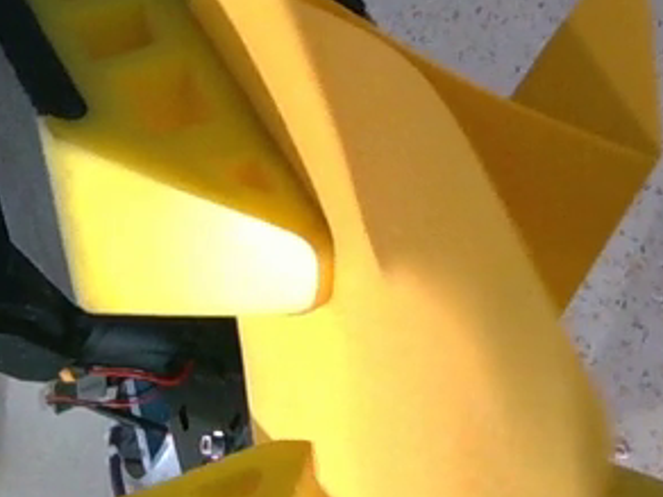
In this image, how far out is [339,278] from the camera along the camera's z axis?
0.373 ft

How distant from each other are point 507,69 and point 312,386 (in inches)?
9.43

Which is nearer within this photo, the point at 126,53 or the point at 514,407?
the point at 514,407

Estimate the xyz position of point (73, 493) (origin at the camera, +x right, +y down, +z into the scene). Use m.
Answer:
(-0.164, 0.155, 0.599)

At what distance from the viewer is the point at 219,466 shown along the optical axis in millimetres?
87

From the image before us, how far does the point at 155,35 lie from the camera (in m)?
0.12

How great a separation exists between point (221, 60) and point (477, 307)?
52 mm

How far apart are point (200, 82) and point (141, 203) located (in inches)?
0.69

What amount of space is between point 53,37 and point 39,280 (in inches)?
12.28

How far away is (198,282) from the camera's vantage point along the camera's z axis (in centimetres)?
11.9

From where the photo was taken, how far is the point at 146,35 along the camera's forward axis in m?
0.12

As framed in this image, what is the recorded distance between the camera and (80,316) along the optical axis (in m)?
0.43

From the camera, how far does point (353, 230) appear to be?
0.346 feet

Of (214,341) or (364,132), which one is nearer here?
(364,132)

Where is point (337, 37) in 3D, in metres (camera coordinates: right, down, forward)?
(0.001, -0.022, 0.092)

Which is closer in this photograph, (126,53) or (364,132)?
(364,132)

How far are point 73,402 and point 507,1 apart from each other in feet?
0.95

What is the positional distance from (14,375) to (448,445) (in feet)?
1.25

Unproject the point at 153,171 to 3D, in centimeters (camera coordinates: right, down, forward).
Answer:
(-2.1, -0.9, 10.8)

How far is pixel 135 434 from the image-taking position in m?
0.54

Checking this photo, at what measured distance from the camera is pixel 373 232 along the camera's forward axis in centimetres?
10.1

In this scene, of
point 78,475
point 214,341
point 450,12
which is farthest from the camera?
point 78,475

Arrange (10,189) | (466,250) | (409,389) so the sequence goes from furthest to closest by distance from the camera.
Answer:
1. (10,189)
2. (409,389)
3. (466,250)
